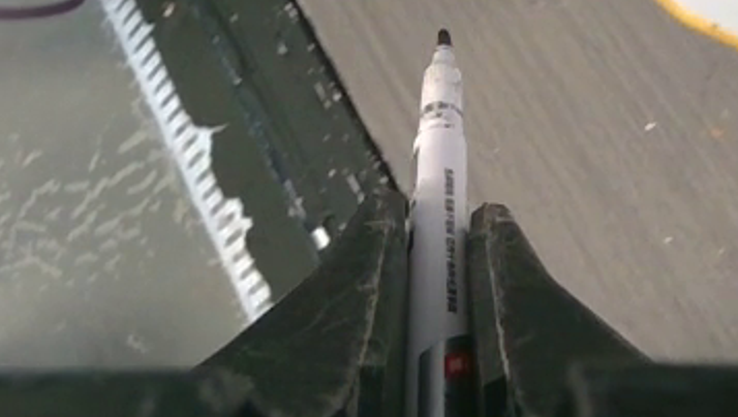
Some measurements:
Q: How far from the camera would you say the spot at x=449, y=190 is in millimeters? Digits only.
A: 145
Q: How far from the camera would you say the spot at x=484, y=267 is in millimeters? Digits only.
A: 113
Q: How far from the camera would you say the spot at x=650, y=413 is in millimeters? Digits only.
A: 36
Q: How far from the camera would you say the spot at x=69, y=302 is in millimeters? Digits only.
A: 635
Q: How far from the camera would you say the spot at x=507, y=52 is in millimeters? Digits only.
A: 420
